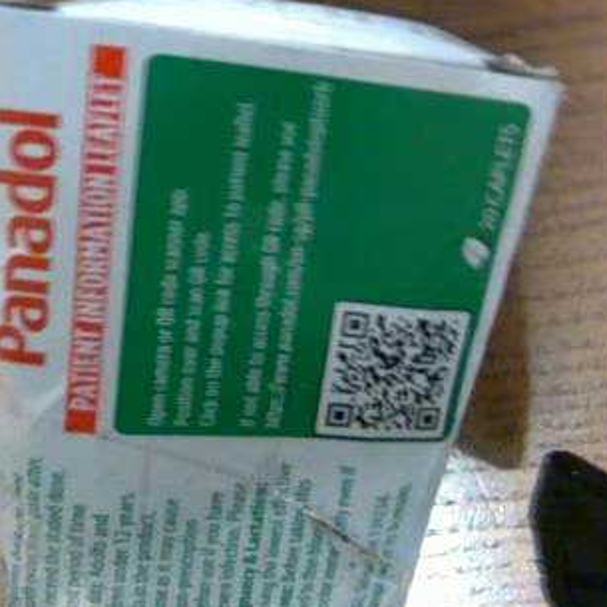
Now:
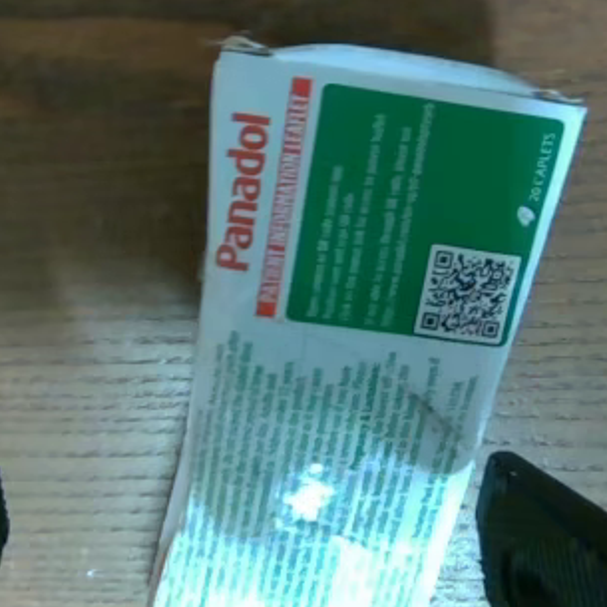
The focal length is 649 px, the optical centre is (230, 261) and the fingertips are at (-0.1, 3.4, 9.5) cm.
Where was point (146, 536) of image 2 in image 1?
out of view
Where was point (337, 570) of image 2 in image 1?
out of view
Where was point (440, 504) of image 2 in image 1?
out of view
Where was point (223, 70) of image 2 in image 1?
out of view
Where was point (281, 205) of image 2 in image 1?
[90, 259]
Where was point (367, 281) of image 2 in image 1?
[239, 365]
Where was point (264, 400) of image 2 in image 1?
[92, 553]
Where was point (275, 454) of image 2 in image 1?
out of view
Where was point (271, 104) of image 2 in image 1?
[60, 92]
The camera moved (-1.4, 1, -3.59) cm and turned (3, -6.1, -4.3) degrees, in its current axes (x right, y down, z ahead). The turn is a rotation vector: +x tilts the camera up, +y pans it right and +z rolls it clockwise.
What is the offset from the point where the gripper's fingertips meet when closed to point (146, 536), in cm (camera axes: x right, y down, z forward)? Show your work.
In image 1: out of view, so can't triangulate
Depth by eye ≈ 14.4 cm
Right of the camera = (x - centre x) · depth / focal length = (146 - 230) · 14.4 / 649 = -1.9 cm
Down from the camera = (y - centre y) · depth / focal length = (536 - 261) · 14.4 / 649 = 6.1 cm
From the fingertips = (right, down, depth) - fingertips = (-1.9, 6.1, 14.4) - (-0.1, 3.4, 9.5) = (-1.8, 2.7, 4.9) cm
Between the fingers? no
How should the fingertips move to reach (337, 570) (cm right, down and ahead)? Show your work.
In image 1: out of view, so can't triangulate
Depth by eye ≈ 10.7 cm
Right of the camera = (x - centre x) · depth / focal length = (337 - 230) · 10.7 / 649 = 1.8 cm
Down from the camera = (y - centre y) · depth / focal length = (570 - 261) · 10.7 / 649 = 5.1 cm
From the fingertips = (right, down, depth) - fingertips = (1.8, 5.1, 10.7) - (-0.1, 3.4, 9.5) = (1.9, 1.7, 1.2) cm
Between the fingers? no
